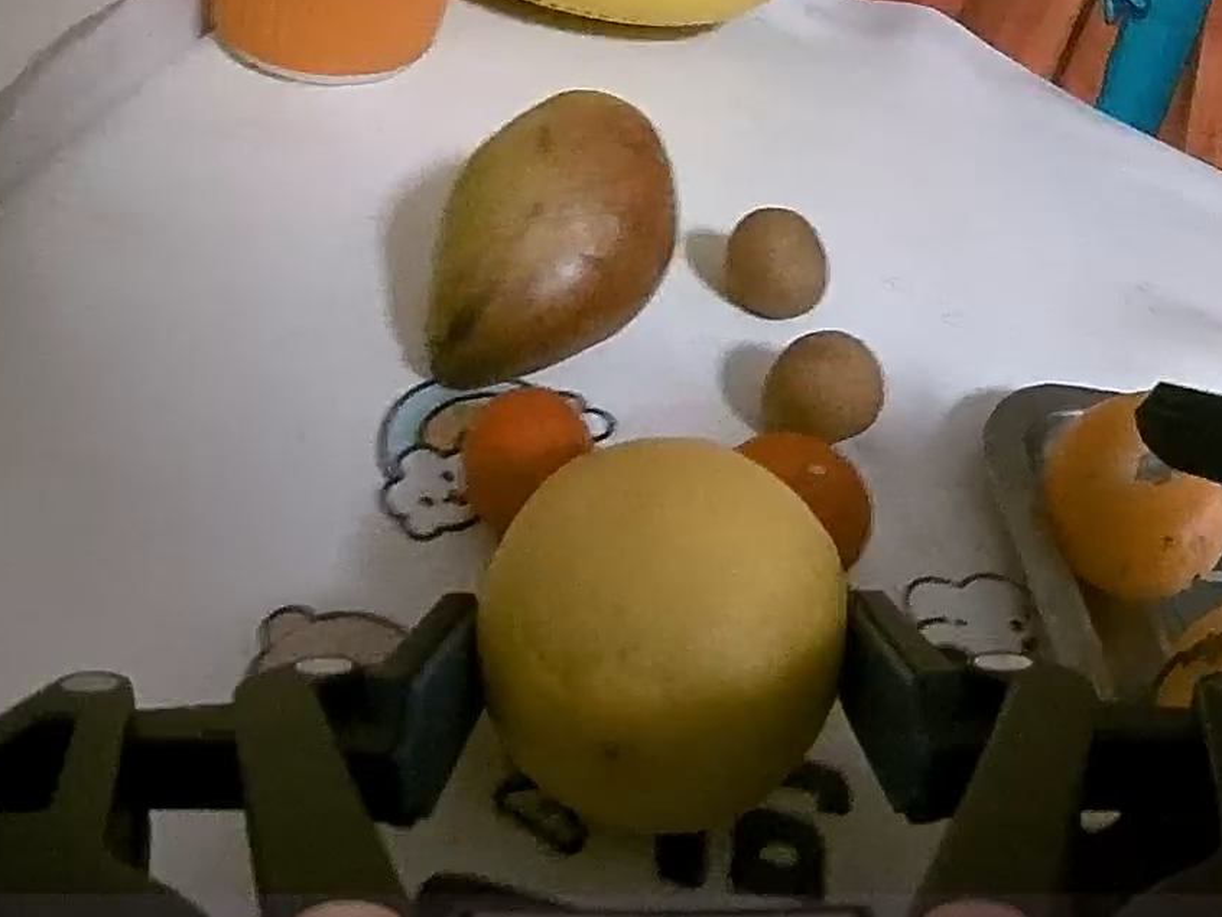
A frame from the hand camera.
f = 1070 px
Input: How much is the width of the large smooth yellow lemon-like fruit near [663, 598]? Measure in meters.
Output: 0.048 meters
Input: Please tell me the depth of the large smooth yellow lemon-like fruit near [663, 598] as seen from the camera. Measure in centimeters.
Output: 12.8 centimeters
